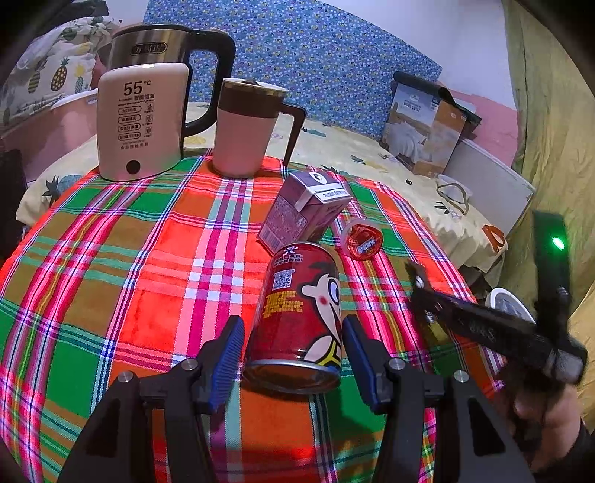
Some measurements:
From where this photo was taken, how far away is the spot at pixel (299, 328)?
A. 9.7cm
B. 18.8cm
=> A
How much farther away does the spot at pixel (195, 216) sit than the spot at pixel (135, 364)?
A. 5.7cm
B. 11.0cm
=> B
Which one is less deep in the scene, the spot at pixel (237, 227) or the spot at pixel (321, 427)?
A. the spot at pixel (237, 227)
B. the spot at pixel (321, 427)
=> B
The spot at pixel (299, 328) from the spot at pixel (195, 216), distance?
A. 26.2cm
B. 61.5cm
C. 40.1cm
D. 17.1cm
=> D
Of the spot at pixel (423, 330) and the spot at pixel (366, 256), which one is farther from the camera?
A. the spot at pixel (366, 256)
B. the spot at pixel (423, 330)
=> A
